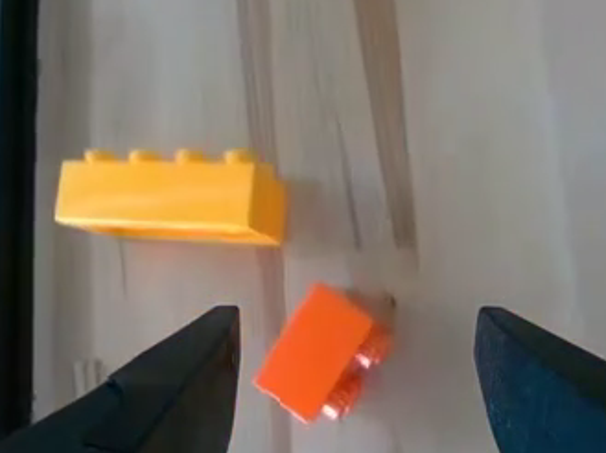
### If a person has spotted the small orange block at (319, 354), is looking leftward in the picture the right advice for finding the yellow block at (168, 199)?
yes

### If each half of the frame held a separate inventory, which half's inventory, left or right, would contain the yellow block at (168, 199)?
left

